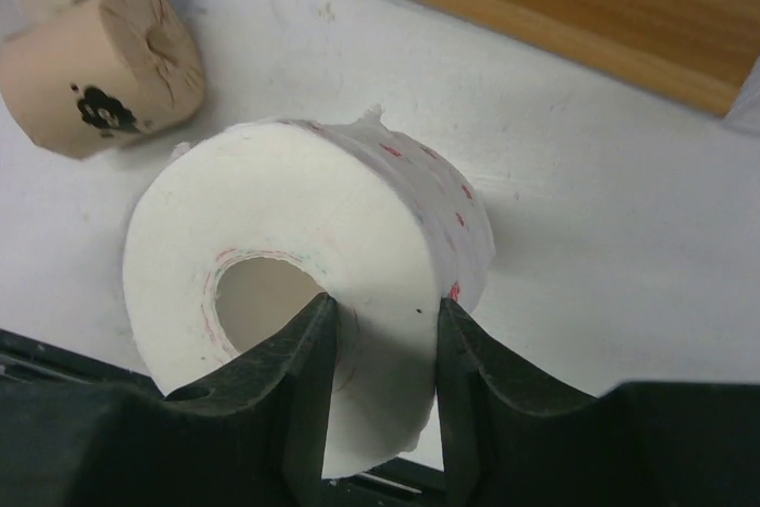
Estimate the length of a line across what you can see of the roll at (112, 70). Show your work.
Actual size ≈ 14.9 cm
Opposite edges: (18, 123), (186, 30)
Apparent size = √((186 - 18)² + (123 - 30)²) = 192 px
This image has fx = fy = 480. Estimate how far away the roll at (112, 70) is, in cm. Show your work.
Distance = focal length × actual size / apparent size = 480 × 14.9 / 192 = 37.2 cm
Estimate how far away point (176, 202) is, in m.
0.14
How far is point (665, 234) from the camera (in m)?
0.33
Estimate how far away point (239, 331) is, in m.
0.15
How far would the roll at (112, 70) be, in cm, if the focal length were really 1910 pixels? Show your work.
Distance = focal length × actual size / apparent size = 1910 × 14.9 / 192 = 148.2 cm
